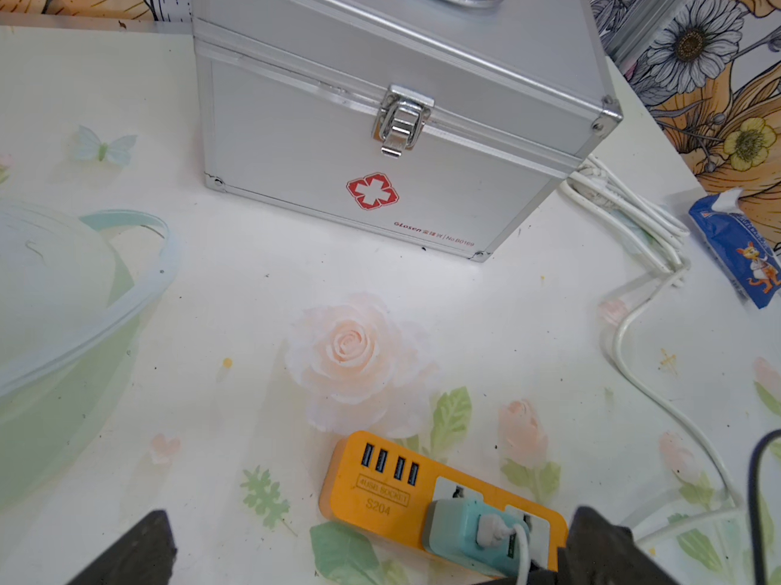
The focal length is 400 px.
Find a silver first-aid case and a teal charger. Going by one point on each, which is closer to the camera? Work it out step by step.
Silver first-aid case: pixel (391, 117), depth: about 24.8 cm
Teal charger: pixel (472, 532), depth: about 20.8 cm
Compare the depths: 20.8 < 24.8
Closer: teal charger
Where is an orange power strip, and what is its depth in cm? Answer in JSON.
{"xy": [376, 487], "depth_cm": 24.3}
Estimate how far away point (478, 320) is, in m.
0.355
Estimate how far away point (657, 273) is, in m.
0.460
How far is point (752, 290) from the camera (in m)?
0.473
